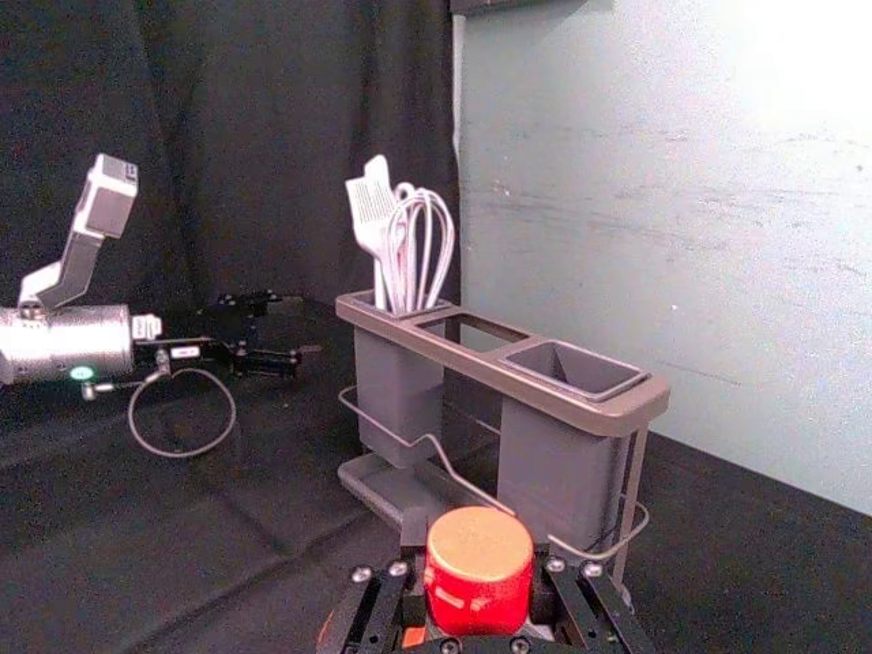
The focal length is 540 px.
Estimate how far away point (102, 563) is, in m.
0.371
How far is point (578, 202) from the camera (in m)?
0.853
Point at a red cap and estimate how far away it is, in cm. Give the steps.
Pixel: (480, 570)
Opposite edges: (424, 570), (533, 570)
Span in the image = 533 - 424 = 109 px
Actual span ~ 2.6 cm
Distance = focal length * actual span / span in the image = 540 * 2.6 / 109 = 12.9 cm
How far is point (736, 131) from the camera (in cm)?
67.2
